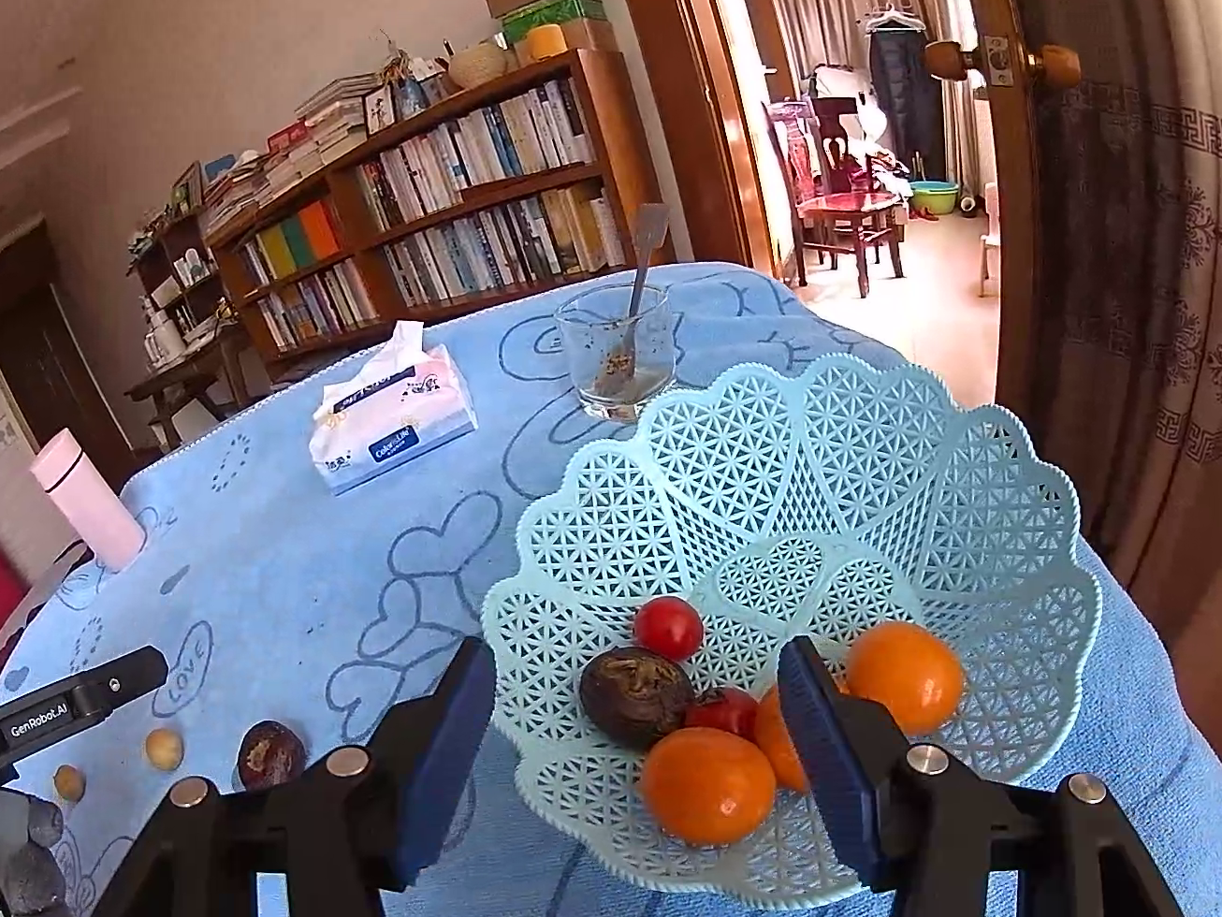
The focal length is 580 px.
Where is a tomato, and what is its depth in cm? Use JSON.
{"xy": [666, 627], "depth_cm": 21.4}
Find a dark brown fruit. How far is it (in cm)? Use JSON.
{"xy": [635, 694], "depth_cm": 19.0}
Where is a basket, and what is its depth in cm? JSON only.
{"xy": [833, 501], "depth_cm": 24.5}
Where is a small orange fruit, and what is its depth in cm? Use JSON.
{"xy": [708, 788], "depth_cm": 14.2}
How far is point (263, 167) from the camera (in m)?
1.313
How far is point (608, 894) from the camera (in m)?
0.160
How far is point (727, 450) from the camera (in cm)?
26.3
